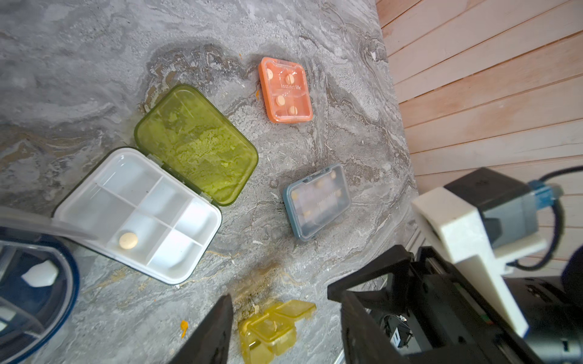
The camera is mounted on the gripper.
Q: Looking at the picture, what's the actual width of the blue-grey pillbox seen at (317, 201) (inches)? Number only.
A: 2.5
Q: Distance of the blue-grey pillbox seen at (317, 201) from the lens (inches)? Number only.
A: 10.2
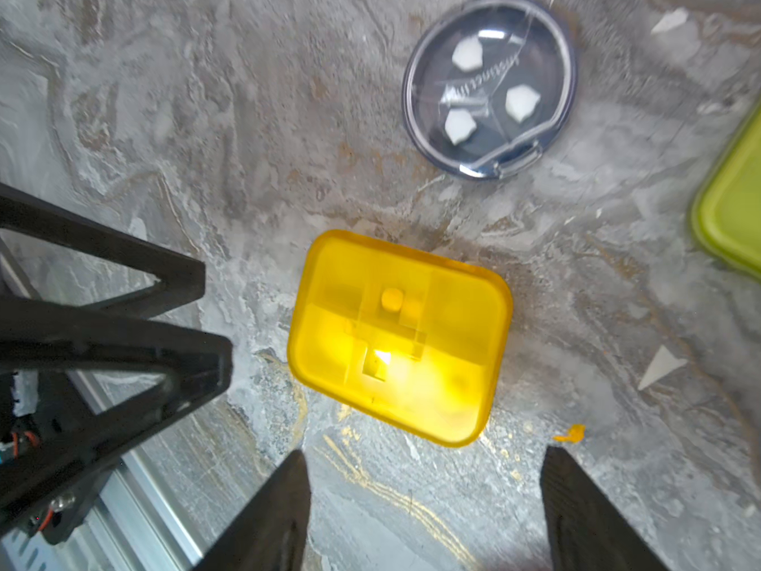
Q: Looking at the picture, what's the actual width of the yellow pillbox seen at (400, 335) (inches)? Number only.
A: 3.7
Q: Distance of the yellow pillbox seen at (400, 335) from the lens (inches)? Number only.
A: 6.3
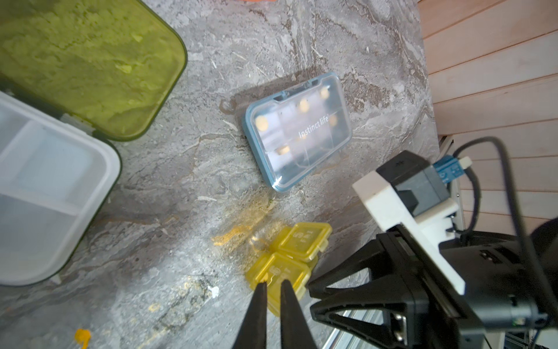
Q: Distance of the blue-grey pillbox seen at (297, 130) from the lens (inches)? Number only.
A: 6.2
